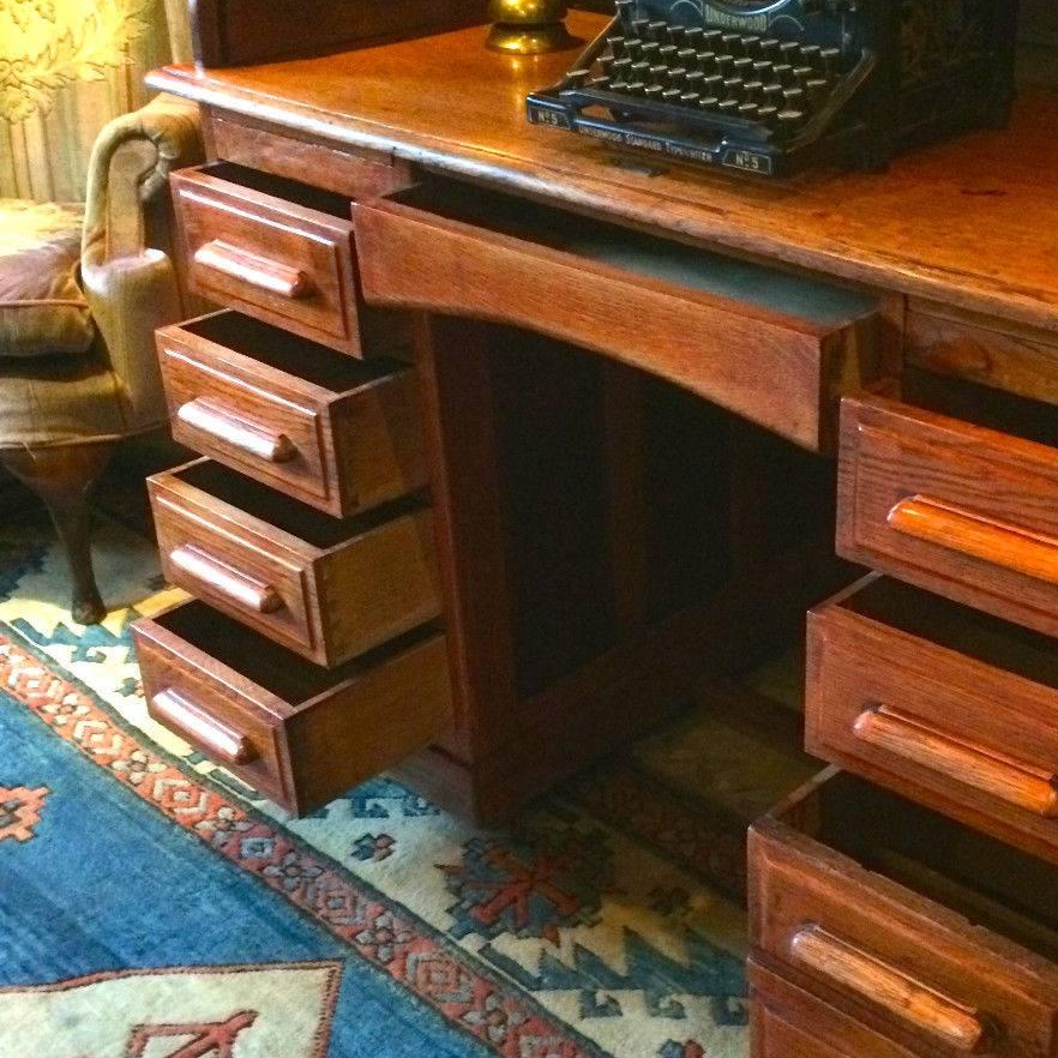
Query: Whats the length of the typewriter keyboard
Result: It measures roughly 0.24 m.
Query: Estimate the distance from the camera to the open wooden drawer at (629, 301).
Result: The depth is 2.31 m.
